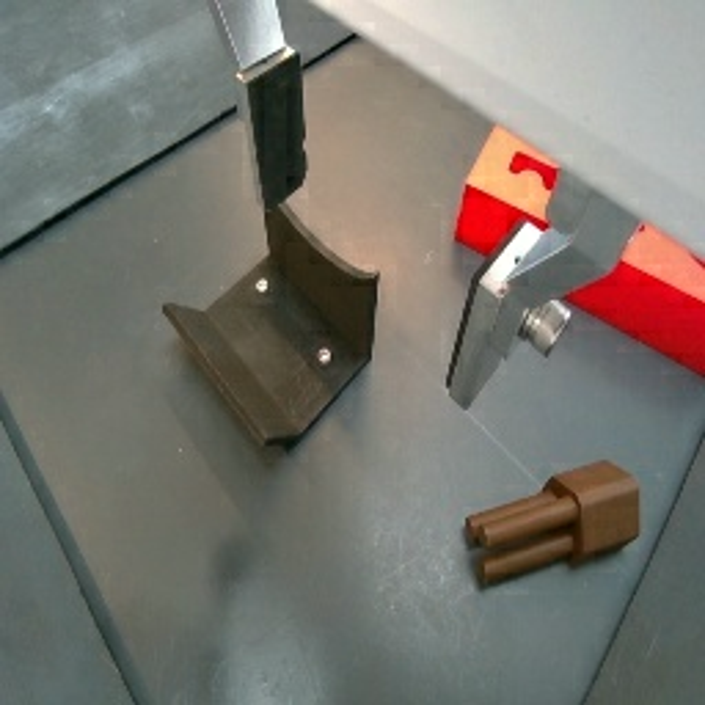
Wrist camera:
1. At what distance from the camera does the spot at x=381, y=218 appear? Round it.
about 42 centimeters
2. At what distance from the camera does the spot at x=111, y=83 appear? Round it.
about 42 centimeters
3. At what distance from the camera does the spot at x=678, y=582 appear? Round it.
about 25 centimeters
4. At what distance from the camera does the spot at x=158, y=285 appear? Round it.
about 37 centimeters
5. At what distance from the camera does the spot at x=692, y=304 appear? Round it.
about 32 centimeters
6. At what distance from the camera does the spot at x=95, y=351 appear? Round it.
about 34 centimeters
